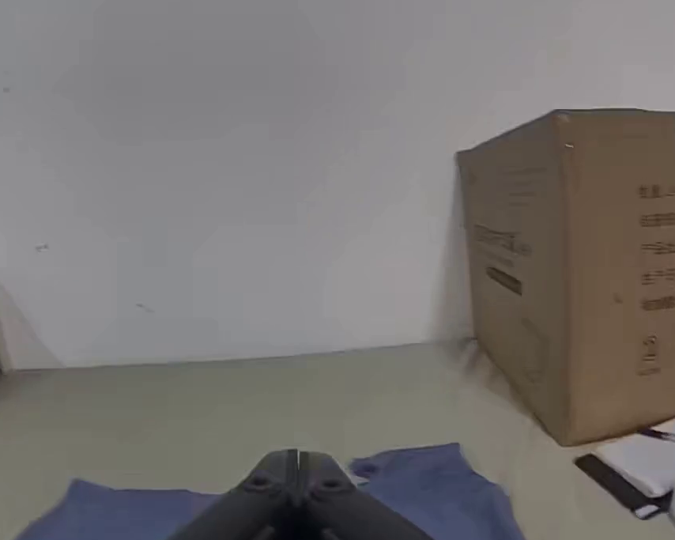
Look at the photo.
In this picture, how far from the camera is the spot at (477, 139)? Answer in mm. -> Roughly 1145 mm from the viewpoint.
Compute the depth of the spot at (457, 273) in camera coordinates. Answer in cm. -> Approximately 120.0 cm.
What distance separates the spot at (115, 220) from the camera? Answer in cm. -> Somewhere near 119.2 cm.
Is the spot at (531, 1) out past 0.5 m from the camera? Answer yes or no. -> yes
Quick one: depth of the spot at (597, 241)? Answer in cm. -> Around 56.8 cm.
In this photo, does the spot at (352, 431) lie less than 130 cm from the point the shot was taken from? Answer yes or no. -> yes
